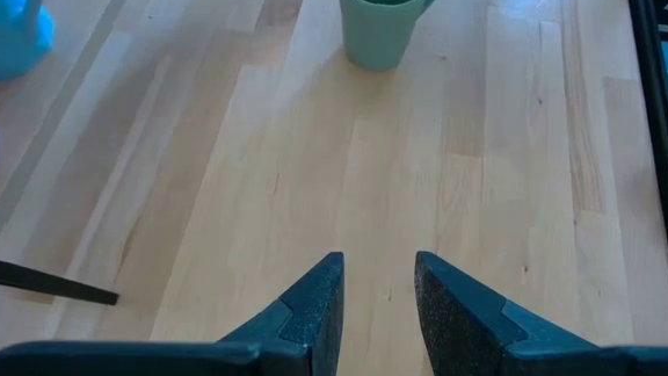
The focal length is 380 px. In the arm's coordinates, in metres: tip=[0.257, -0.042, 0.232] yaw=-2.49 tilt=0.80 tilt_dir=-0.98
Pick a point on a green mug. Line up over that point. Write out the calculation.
Green mug: at (382, 9)
Going straight down, the gripper lands at: (339, 341)
Error right in the picture ≈ 0.033 m
Error up in the picture ≈ 0.284 m
Picture right, in the arm's axes = (cos(yaw), sin(yaw)) = (cos(-2.49), sin(-2.49)) = (-0.795, -0.606)
Picture up, in the arm's axes = (-sin(yaw), cos(yaw)) = (0.606, -0.795)
Move = error right × picture right + error up × picture up = 0.033 × (-0.795, -0.606) + 0.284 × (0.606, -0.795) = (0.146, -0.246) m
Goal = tip + move = (0.257, -0.042) + (0.146, -0.246) = (0.403, -0.288) m
Length of the move = √(0.146² + (-0.246)²) = 0.286 m
Lined up before moving (within 0.02 m)? 0.286 ≥ 0.02, so no
